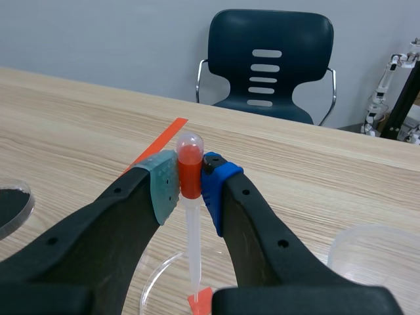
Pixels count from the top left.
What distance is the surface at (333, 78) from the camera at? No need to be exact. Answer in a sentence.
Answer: Relative to the camera, the surface at (333, 78) sits at a depth of 934mm.
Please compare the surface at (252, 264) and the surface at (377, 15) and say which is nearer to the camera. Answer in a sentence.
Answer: Out of the surface at (252, 264) and the surface at (377, 15), closest to the camera is the surface at (252, 264).
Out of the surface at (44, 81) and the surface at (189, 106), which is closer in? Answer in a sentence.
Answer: Of the two, the surface at (44, 81) and the surface at (189, 106), the one nearest the camera is the surface at (189, 106).
